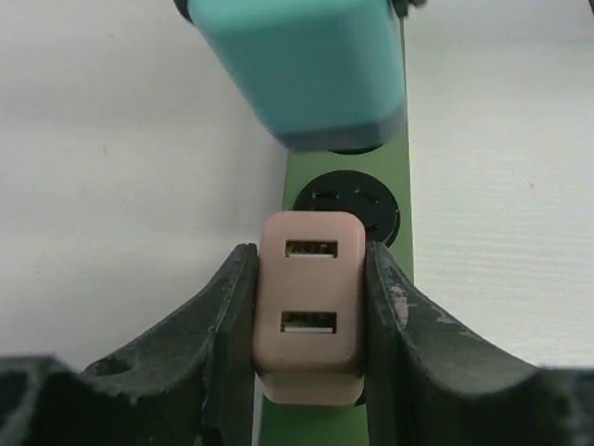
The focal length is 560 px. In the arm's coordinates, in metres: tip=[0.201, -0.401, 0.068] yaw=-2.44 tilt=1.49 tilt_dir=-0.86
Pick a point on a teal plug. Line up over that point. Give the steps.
Teal plug: at (293, 17)
Spot straight below the gripper: (312, 254)
Gap right in the image: about 0.004 m
Gap up in the image: about -0.012 m (as if seen from straight overhead; perspective puts the point's pixel above the landing spot)
Image right, in the arm's axes = (cos(yaw), sin(yaw)) = (cos(-2.44), sin(-2.44)) = (-0.764, -0.645)
Image up, in the arm's axes = (-sin(yaw), cos(yaw)) = (0.645, -0.764)
Move = gap right * image right + gap up * image up = 0.004 * (-0.764, -0.645) + (-0.012) * (0.645, -0.764) = (-0.011, 0.007) m
Target = tip + move = (0.201, -0.401) + (-0.011, 0.007) = (0.190, -0.394) m
Length of the move = sqrt((-0.011)^2 + 0.007^2) = 0.013 m
Lined up before moving (within 0.02 m)? 0.013 < 0.02, so yes
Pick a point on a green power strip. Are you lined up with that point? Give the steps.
Green power strip: at (313, 437)
Spot straight below the gripper: (312, 254)
Gap right in the image: about -0.002 m
Gap up in the image: about -0.040 m
Image right, in the arm's axes = (cos(yaw), sin(yaw)) = (cos(-2.44), sin(-2.44)) = (-0.764, -0.645)
Image up, in the arm's axes = (-sin(yaw), cos(yaw)) = (0.645, -0.764)
Move = gap right * image right + gap up * image up = -0.002 * (-0.764, -0.645) + (-0.040) * (0.645, -0.764) = (-0.024, 0.032) m
Target = tip + move = (0.201, -0.401) + (-0.024, 0.032) = (0.177, -0.369) m
Length of the move = sqrt((-0.024)^2 + 0.032^2) = 0.040 m
Lined up (within 0.02 m)? 0.040 >= 0.02, so no
